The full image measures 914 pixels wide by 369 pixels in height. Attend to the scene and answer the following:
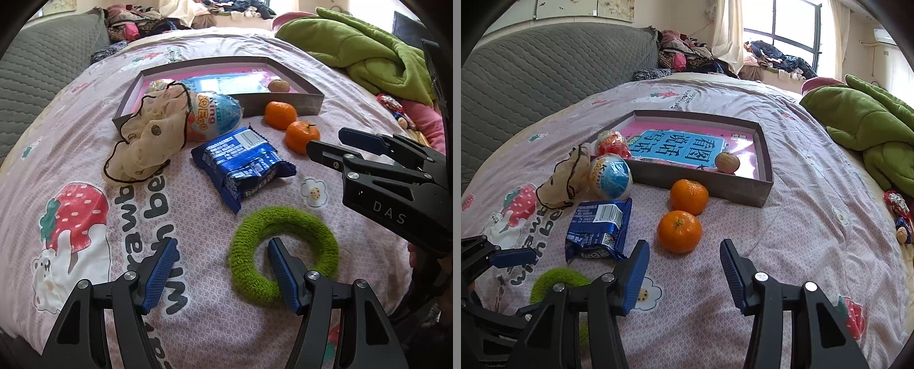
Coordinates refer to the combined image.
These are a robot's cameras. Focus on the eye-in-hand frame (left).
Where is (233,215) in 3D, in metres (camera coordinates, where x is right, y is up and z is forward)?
(0.007, -0.016, 0.135)

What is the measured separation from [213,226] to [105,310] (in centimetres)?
11.5

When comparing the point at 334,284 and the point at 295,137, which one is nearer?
the point at 334,284

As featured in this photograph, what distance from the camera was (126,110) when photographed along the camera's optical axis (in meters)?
0.210

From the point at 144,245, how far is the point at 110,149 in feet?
0.462

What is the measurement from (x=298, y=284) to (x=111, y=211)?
15.5 centimetres

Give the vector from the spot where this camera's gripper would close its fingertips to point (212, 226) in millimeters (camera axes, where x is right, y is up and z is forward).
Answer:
(-8, 11, 1)

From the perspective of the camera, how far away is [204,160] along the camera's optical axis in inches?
5.71

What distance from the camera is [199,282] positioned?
0.108 meters

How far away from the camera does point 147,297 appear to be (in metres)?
0.064

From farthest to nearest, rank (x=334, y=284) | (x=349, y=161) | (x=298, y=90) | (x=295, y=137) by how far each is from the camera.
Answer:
(x=298, y=90), (x=295, y=137), (x=349, y=161), (x=334, y=284)

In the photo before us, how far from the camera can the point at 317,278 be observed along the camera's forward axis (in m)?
0.070

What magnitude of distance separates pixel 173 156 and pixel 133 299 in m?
0.134

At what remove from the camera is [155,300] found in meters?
0.071

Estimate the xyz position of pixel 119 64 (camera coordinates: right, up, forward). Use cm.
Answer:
(-38.5, 47.9, 42.1)

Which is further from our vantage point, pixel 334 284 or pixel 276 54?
pixel 276 54

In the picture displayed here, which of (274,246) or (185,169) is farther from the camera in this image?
(185,169)

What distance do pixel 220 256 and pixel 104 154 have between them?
0.607 ft

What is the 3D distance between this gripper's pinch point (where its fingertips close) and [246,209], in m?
0.030

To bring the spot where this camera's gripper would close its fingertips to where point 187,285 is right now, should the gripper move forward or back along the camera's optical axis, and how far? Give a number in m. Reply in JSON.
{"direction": "back", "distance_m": 0.024}

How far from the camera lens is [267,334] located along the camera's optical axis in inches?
3.39

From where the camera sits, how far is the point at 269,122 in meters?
0.194

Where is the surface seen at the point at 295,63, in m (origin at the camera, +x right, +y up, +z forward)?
(0.212, 0.390, 0.380)

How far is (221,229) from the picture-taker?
13.0 cm

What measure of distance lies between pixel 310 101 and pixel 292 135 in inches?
4.03

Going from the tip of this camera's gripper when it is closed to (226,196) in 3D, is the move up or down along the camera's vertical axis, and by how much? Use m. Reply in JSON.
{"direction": "up", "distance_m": 0.033}

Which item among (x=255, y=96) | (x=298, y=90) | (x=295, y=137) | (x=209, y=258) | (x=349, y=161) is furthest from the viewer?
(x=298, y=90)
